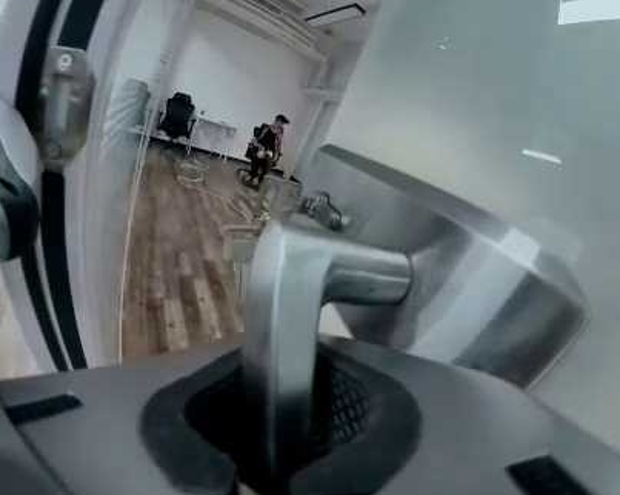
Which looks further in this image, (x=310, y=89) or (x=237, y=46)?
(x=310, y=89)

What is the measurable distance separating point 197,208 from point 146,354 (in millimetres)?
1759

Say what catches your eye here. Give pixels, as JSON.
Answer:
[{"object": "lever handle", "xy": [280, 288]}]

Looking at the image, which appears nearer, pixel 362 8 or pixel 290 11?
pixel 362 8

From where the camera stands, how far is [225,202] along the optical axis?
2.745m

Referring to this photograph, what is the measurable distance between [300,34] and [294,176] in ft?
10.310

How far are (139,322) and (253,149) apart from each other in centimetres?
344.1

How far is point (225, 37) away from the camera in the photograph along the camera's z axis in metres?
3.226

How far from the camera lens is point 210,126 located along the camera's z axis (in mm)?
4049

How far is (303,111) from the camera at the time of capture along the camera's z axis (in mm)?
4846

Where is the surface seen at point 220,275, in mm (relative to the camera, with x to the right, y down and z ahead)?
(-640, 217, 1602)

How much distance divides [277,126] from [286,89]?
4.975 ft

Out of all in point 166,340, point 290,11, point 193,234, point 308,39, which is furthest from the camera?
point 308,39

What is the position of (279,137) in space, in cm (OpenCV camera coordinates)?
(-53.4, -199.0, 385.9)

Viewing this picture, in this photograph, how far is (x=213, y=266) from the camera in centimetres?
164.8

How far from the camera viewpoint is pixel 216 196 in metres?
2.770

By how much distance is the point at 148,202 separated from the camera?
1942mm

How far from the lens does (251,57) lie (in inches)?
144.64
